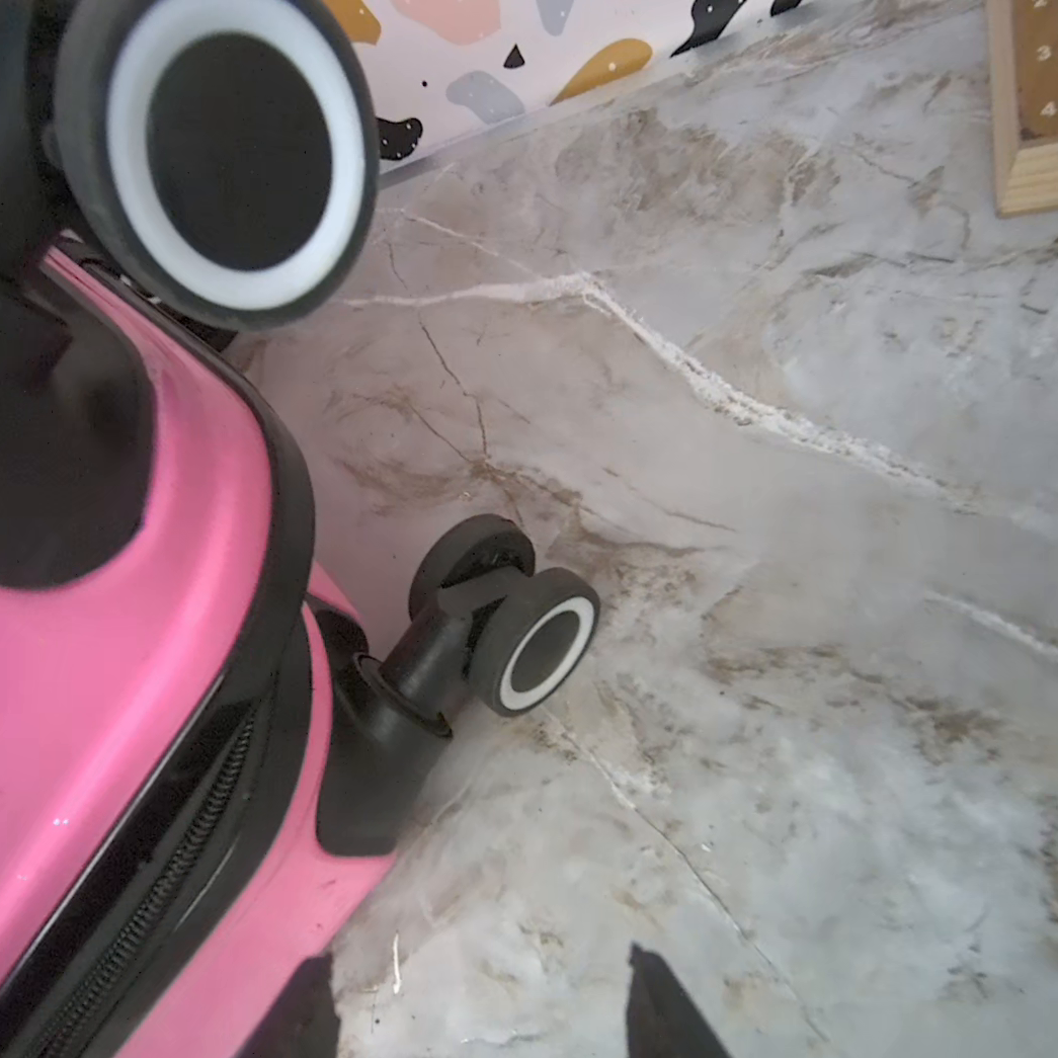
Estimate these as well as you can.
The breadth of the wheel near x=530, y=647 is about 5.1 centimetres.
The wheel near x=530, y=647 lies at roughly 23.1 centimetres from the camera.
